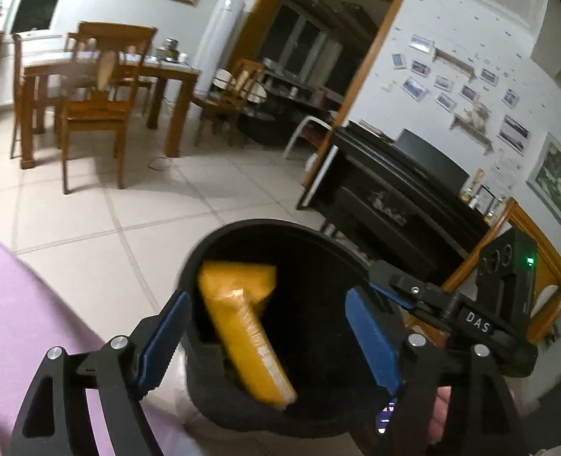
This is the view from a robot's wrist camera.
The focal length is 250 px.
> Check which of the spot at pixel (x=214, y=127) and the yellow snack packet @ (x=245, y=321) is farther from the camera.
The spot at pixel (x=214, y=127)
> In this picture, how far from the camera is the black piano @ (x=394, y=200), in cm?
140.2 cm
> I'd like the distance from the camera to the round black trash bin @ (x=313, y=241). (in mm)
357 mm
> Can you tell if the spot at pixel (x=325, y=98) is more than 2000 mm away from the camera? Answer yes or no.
Yes
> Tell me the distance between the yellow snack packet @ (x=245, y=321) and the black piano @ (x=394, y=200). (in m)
1.430 m
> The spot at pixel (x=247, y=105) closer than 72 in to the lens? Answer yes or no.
No
